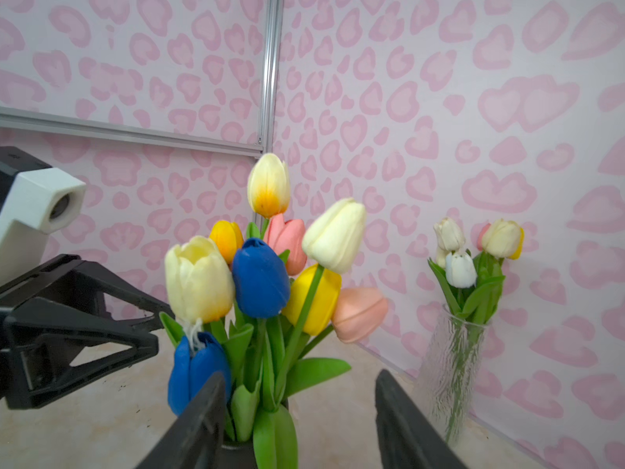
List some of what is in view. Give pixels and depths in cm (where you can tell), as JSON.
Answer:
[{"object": "clear glass vase", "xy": [453, 365]}, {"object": "flowers", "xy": [258, 279], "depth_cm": 14.0}]

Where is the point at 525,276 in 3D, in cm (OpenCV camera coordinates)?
(34.2, 6.3, 44.2)

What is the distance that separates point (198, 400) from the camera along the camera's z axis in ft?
0.247

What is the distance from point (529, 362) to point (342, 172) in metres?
0.484

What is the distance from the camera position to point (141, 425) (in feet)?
1.220

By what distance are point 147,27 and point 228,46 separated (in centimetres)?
19.2

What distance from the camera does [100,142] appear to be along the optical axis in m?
0.524

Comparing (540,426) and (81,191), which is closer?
(81,191)

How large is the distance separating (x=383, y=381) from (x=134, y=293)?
0.195 m

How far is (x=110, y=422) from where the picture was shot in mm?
367

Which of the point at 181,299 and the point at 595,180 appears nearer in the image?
the point at 181,299

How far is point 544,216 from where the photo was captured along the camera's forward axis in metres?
0.422

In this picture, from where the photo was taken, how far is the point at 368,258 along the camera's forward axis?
24.64 inches

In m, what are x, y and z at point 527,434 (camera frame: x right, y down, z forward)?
(0.359, 0.313, 0.457)

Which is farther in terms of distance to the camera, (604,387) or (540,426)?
(540,426)

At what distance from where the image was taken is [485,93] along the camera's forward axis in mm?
459

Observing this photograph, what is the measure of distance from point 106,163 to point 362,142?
564 mm

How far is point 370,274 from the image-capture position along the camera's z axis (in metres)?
0.623
